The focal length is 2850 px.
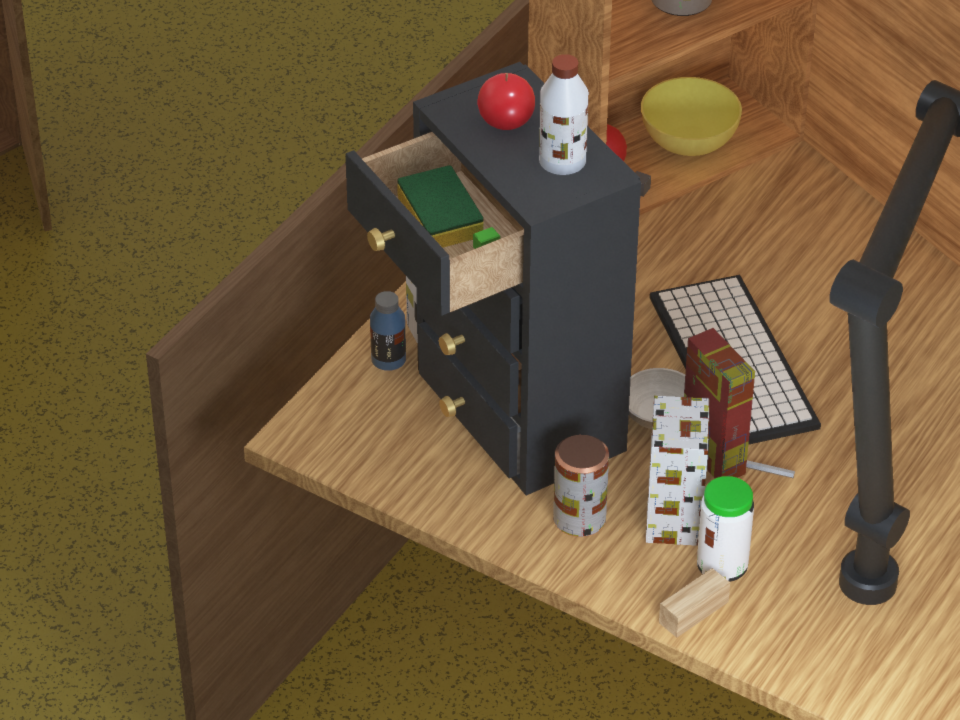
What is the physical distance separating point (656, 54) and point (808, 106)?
0.336 m

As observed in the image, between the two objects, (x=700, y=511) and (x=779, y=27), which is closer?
(x=700, y=511)

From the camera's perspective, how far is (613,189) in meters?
3.338

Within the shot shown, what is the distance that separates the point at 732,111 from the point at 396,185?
2.541 ft

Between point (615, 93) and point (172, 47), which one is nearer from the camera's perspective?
point (615, 93)

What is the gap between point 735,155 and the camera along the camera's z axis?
4072mm

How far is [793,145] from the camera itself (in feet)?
13.473

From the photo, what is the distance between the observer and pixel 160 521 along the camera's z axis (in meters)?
4.588

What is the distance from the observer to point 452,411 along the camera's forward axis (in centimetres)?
361.9

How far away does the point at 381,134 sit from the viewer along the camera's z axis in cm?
396.5

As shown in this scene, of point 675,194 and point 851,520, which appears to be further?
point 675,194

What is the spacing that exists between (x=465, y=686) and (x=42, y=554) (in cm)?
72.7

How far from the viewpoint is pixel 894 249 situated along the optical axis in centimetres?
312.4

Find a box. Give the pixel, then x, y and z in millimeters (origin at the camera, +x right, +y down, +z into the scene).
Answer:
(677, 469), at (239, 133, 3449)

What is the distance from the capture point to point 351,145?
527.8cm

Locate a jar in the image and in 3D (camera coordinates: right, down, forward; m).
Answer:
(725, 527), at (0.295, 0.201, 3.420)

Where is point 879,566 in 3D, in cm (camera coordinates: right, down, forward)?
(48.2, 24.9, 344.0)

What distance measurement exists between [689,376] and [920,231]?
1.805 feet

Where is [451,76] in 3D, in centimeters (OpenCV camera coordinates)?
(-4.1, -40.4, 406.0)
